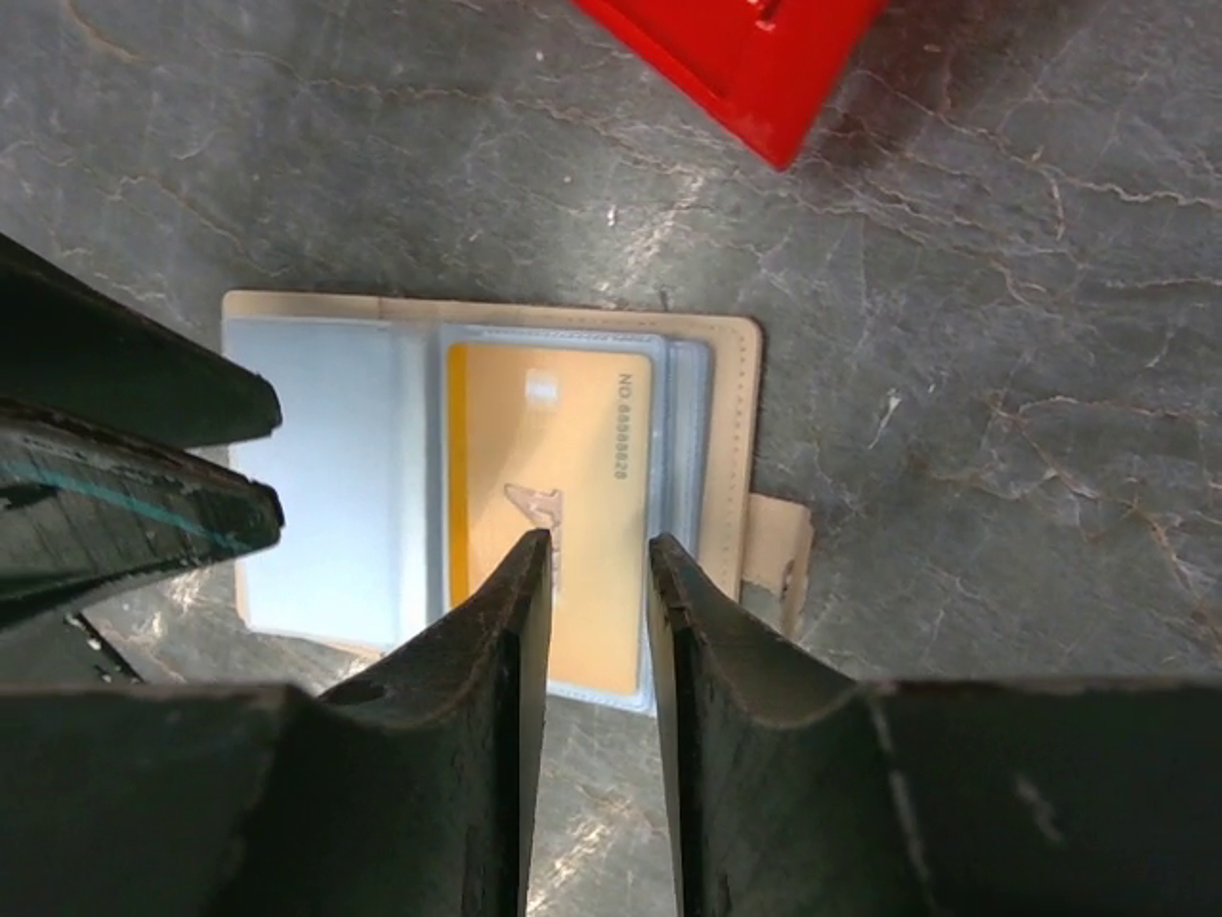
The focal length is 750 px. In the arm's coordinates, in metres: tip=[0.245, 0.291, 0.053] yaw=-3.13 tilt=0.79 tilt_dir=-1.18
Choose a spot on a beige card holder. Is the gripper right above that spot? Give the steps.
Beige card holder: pixel (749, 526)
Spot straight below the gripper: (647, 511)
Offset right in the picture ≈ 0.023 m
Offset up in the picture ≈ -0.003 m
Picture right, in the arm's axes = (cos(yaw), sin(yaw)) = (cos(-3.13), sin(-3.13)) = (-1.000, -0.012)
Picture up, in the arm's axes = (-sin(yaw), cos(yaw)) = (0.012, -1.000)
Move = offset right × picture right + offset up × picture up = 0.023 × (-1.000, -0.012) + (-0.003) × (0.012, -1.000) = (-0.023, 0.003) m
Target = tip + move = (0.245, 0.291) + (-0.023, 0.003) = (0.222, 0.294) m
Length of the move = √((-0.023)² + 0.003²) = 0.023 m
Lined up (within 0.02 m)? 0.023 ≥ 0.02, so no
